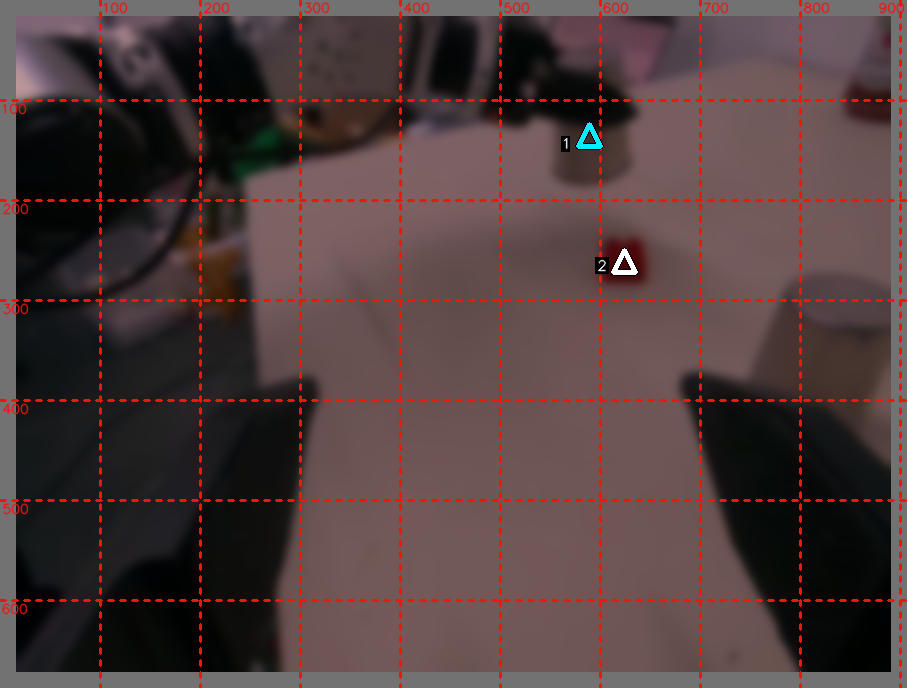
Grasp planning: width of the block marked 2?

30 mm.

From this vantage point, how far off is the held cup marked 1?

378 mm.

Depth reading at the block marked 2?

380 mm.

